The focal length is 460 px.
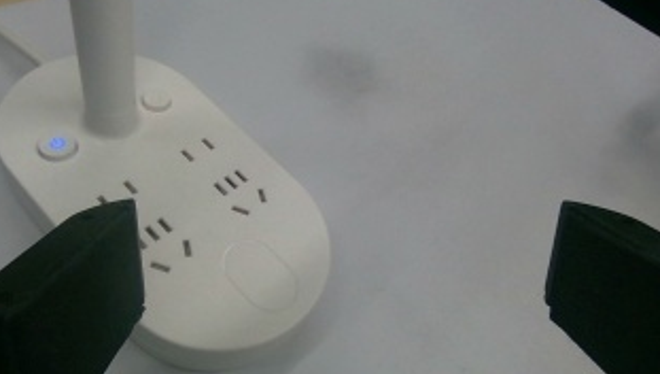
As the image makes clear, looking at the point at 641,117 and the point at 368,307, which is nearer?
the point at 368,307

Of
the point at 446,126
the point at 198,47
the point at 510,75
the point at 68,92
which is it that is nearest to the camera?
the point at 68,92

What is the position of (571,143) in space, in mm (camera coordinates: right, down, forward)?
(188, -34, 371)

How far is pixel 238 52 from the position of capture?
1.034 ft

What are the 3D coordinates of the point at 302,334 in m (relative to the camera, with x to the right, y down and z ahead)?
(-0.013, 0.070, 0.217)

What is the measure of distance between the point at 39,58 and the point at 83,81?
80 millimetres

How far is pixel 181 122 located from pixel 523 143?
25.2 centimetres

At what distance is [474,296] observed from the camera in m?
0.26

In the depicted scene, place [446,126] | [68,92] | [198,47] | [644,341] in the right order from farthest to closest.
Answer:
[446,126]
[198,47]
[68,92]
[644,341]

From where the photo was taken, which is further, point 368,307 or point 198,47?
point 198,47

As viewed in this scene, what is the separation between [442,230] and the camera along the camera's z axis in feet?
0.92

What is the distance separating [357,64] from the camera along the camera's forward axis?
0.35 metres

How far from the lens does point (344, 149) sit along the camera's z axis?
0.964 feet

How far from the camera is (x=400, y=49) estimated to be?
374 millimetres

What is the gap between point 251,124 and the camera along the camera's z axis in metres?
0.28

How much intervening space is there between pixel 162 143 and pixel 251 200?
5.1 centimetres

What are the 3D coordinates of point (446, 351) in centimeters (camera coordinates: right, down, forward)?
(5.8, 8.3, 23.5)

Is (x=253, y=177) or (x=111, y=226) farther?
(x=253, y=177)

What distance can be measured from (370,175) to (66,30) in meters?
0.21

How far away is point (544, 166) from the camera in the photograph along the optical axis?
34.5cm

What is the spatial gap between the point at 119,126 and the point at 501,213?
23.4 cm

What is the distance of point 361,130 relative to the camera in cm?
30.9

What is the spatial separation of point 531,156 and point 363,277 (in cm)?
17.9
